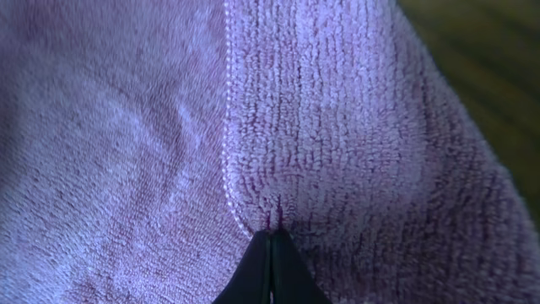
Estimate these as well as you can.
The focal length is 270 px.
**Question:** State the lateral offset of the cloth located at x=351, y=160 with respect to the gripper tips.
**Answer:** 3.0cm right

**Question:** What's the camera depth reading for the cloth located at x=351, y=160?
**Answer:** 9.7cm

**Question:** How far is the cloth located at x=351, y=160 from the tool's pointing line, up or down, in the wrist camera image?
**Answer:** 2.7cm up

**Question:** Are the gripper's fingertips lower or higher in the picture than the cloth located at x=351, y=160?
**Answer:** lower

